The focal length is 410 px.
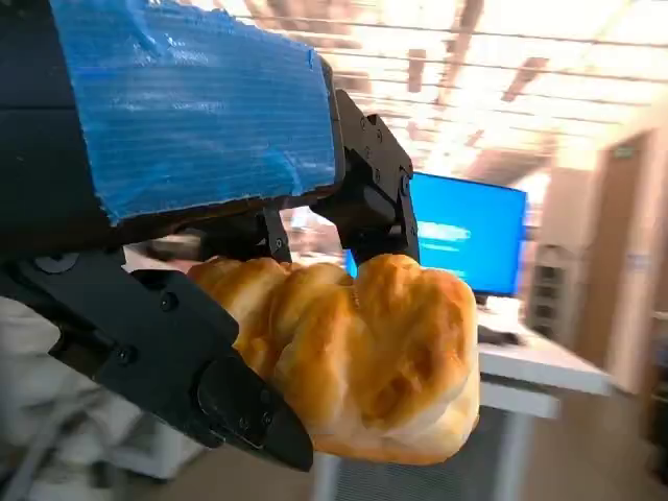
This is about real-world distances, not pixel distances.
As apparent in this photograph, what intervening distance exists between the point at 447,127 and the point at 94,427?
407.7cm

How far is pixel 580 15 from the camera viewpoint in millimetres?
2760

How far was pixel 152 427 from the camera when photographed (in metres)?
1.262

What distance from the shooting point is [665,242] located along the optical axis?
8.874 ft

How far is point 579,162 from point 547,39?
1451 mm

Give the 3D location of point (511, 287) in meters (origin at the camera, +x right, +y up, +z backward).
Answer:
(0.542, -0.104, -1.232)

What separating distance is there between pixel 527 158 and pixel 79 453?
4305 mm

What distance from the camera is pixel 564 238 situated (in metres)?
3.935

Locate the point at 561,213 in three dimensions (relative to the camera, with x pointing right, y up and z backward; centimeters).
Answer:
(222.5, 38.6, -396.0)

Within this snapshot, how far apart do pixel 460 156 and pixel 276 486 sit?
376.3cm

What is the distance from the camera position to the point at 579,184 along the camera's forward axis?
12.822ft

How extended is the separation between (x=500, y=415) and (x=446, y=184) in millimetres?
644

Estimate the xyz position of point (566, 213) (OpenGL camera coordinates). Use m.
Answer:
(2.267, 0.385, -3.943)

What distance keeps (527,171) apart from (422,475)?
12.392 feet

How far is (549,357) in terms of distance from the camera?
104.2 cm

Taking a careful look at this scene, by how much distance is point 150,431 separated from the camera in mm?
1263

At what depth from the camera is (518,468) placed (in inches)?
40.11

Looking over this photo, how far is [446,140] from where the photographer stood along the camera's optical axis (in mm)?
4282
